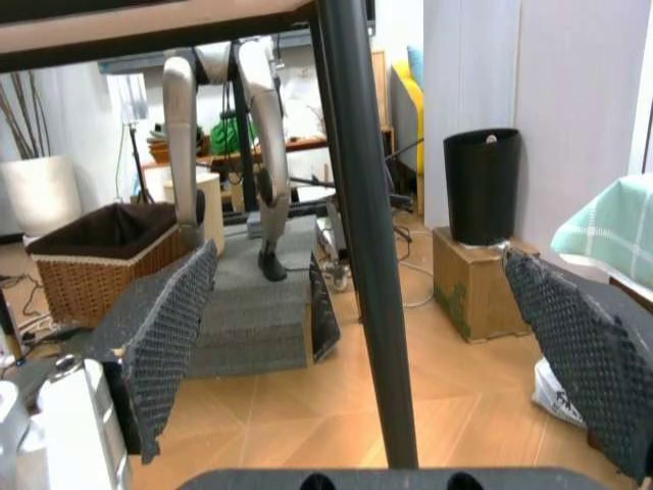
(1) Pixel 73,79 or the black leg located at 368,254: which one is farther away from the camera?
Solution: pixel 73,79
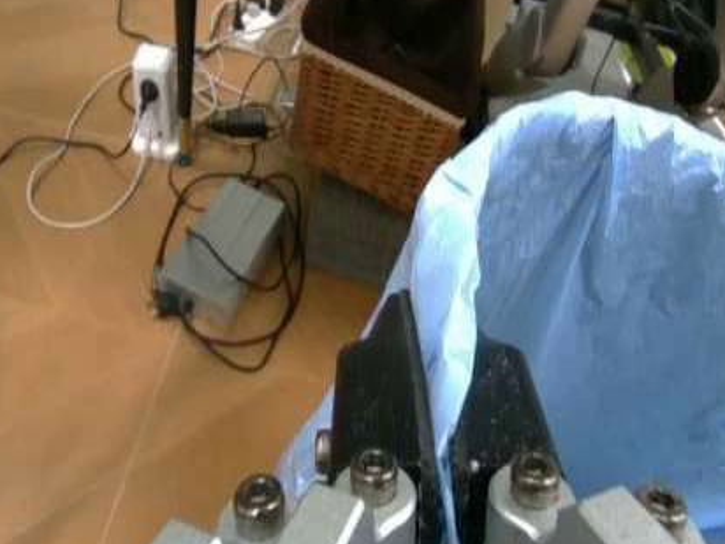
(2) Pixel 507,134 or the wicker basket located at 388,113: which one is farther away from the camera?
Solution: the wicker basket located at 388,113
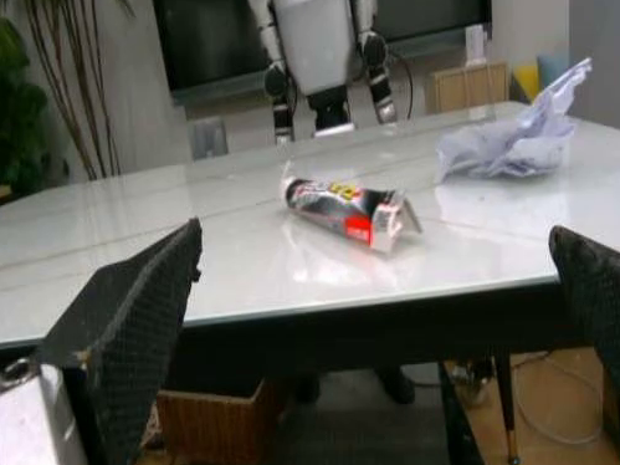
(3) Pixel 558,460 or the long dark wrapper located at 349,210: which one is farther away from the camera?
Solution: pixel 558,460
